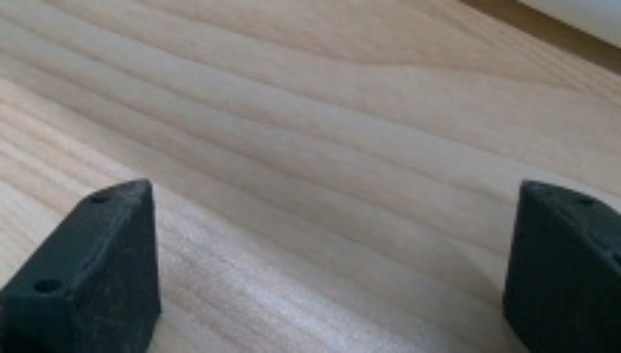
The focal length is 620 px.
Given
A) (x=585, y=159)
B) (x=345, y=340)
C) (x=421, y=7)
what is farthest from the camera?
(x=421, y=7)

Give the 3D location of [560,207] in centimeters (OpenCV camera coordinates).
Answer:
(3.2, 0.4, 8.1)

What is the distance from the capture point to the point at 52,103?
0.412 feet

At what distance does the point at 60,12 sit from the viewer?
5.48 inches

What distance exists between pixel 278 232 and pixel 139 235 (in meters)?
0.035

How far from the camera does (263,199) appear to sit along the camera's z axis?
116 millimetres

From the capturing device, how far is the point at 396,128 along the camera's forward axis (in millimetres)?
125

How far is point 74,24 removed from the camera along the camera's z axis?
137 mm

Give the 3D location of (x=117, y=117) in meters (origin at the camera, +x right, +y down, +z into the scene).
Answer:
(-0.040, -0.012, 0.124)

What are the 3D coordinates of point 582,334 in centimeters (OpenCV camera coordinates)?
(3.2, 1.9, 7.2)

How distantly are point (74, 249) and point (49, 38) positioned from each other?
8.5 centimetres

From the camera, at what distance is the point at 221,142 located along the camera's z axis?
0.122 metres

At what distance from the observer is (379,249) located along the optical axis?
0.111m

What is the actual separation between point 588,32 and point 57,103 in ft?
0.364

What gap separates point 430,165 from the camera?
0.121 m

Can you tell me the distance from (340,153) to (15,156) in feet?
0.209

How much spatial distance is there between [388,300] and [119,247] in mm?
51

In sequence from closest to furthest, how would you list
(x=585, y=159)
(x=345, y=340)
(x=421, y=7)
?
(x=345, y=340)
(x=585, y=159)
(x=421, y=7)

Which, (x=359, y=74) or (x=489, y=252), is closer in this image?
(x=489, y=252)

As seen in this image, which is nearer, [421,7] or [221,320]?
[221,320]

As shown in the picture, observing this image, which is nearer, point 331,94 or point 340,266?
point 340,266

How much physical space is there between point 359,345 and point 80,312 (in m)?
0.054

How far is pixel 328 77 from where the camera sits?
0.132 metres
